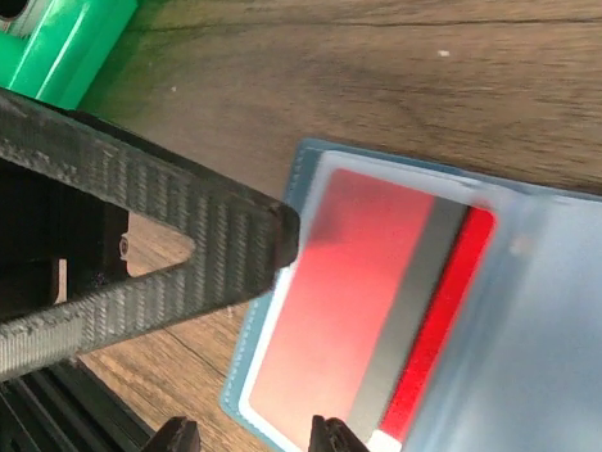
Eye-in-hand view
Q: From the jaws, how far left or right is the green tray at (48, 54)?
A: left: 109 millimetres
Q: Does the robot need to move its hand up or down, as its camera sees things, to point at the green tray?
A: up
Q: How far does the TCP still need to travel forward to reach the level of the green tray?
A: roughly 211 millimetres
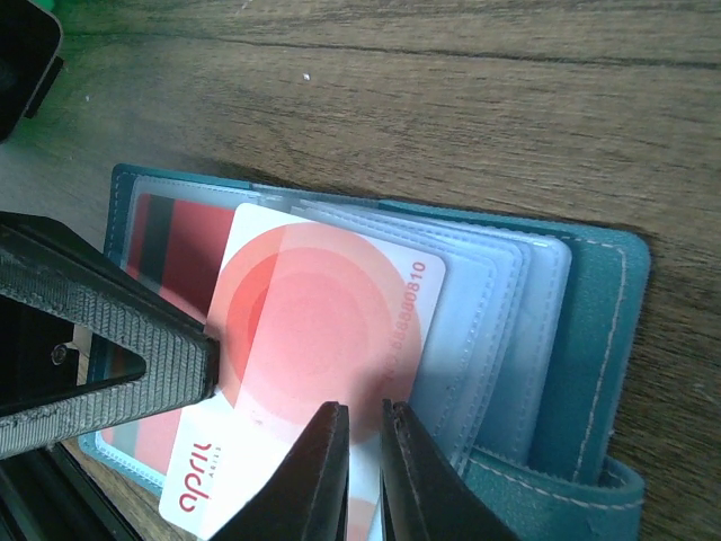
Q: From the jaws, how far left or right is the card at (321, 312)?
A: left: 10 millimetres
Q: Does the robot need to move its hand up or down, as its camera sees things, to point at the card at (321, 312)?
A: up
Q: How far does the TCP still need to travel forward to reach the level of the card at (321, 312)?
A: roughly 16 millimetres
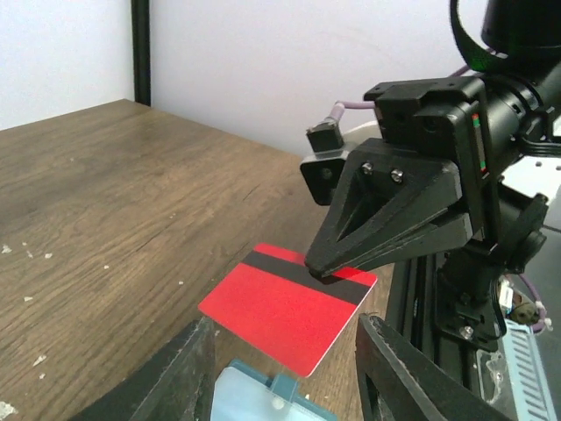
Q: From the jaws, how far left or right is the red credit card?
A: right: 3 millimetres
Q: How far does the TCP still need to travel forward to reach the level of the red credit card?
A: roughly 48 millimetres
